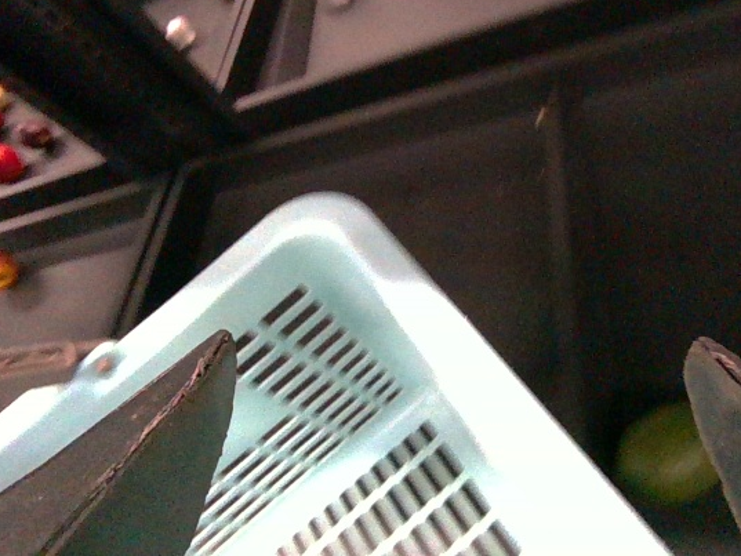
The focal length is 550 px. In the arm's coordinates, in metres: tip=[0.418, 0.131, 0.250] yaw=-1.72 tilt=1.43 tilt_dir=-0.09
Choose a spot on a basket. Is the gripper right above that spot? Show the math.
Basket: at (385, 435)
Where the gripper would land: (547, 530)
Offset right in the image ≈ -0.120 m
Offset up in the image ≈ 0.142 m
Image right, in the arm's axes = (cos(yaw), sin(yaw)) = (cos(-1.72), sin(-1.72)) = (-0.149, -0.989)
Image up, in the arm's axes = (-sin(yaw), cos(yaw)) = (0.989, -0.149)
Move = offset right × image right + offset up × image up = -0.120 × (-0.149, -0.989) + 0.142 × (0.989, -0.149) = (0.158, 0.098) m
New position = tip + move = (0.418, 0.131) + (0.158, 0.098) = (0.576, 0.229) m
Distance to move = √(0.158² + 0.098²) = 0.186 m
Lined up (within 0.02 m)? 0.186 ≥ 0.02, so no
